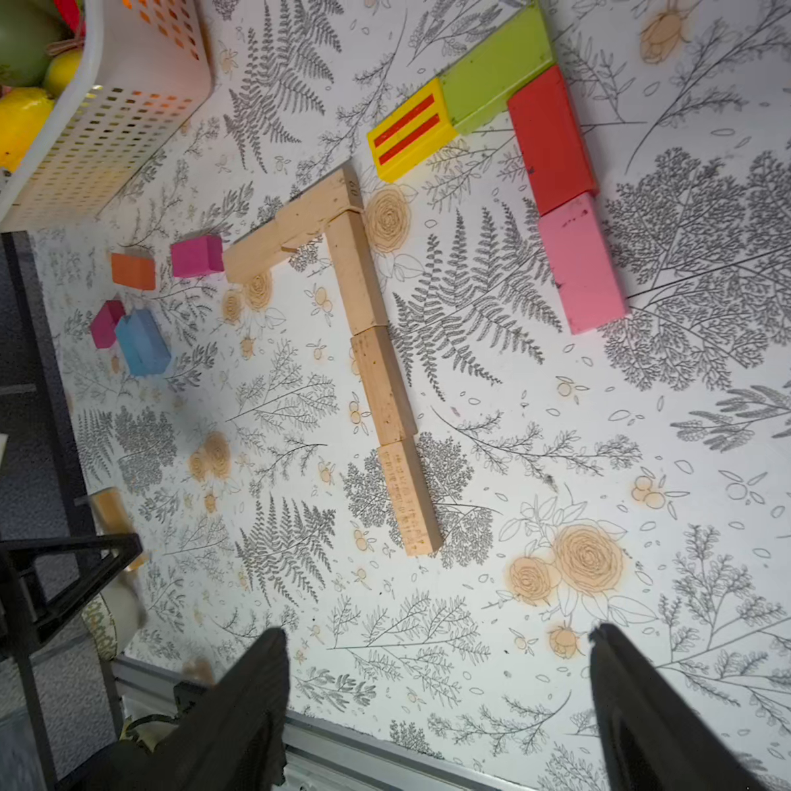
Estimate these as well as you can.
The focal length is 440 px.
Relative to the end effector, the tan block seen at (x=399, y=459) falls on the left.
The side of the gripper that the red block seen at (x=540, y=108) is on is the right.
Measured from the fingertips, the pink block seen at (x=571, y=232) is 19.7 centimeters away.
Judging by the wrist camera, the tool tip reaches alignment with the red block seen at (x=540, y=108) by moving up.
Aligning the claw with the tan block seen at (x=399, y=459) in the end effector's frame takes 2.6 centimeters to the left and 8.3 centimeters down.
